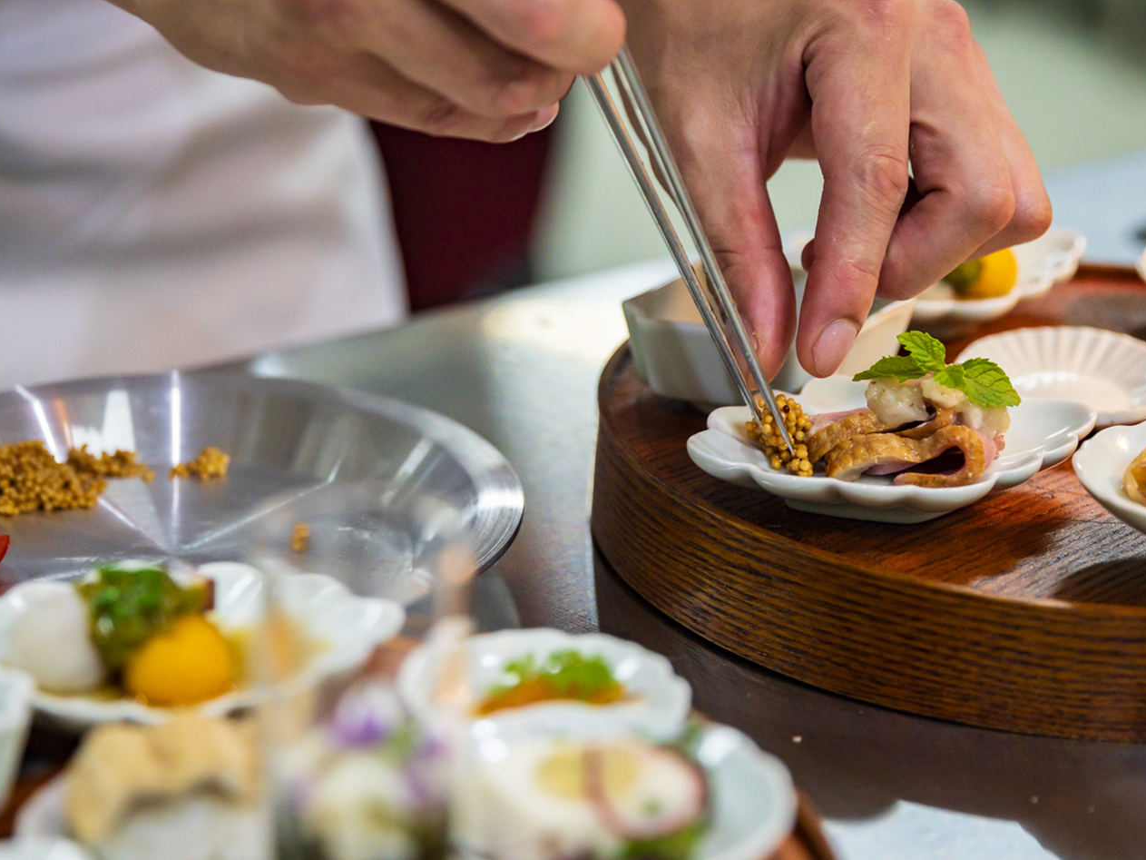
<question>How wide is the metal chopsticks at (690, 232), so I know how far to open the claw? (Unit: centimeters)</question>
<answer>Roughly 1.3 cm.</answer>
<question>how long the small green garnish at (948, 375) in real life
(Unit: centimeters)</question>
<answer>Roughly 4.7 cm.</answer>
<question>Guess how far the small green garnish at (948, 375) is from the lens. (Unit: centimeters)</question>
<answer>Roughly 76.2 cm.</answer>
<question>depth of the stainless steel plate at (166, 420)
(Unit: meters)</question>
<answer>Roughly 0.864 m.</answer>
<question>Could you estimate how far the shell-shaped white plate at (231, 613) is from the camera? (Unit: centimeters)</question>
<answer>Roughly 66.4 cm.</answer>
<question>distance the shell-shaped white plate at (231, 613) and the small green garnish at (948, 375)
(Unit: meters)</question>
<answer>Roughly 0.237 m.</answer>
